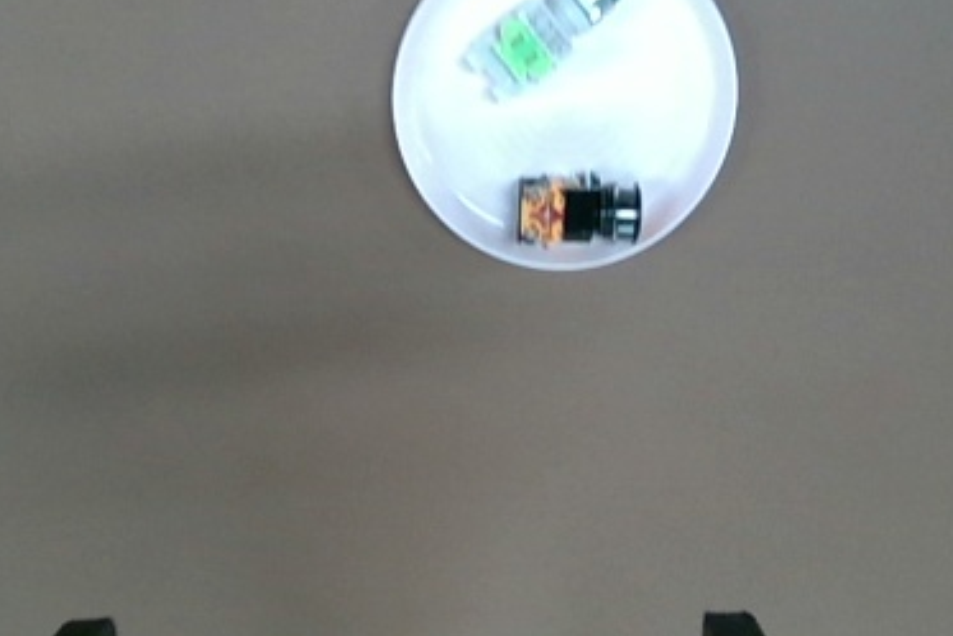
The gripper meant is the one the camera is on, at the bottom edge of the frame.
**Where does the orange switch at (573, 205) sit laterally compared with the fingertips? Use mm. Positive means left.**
-67

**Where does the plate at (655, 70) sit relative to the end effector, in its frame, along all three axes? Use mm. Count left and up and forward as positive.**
[-112, 127, 390]

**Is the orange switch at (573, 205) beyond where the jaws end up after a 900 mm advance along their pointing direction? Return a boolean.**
false

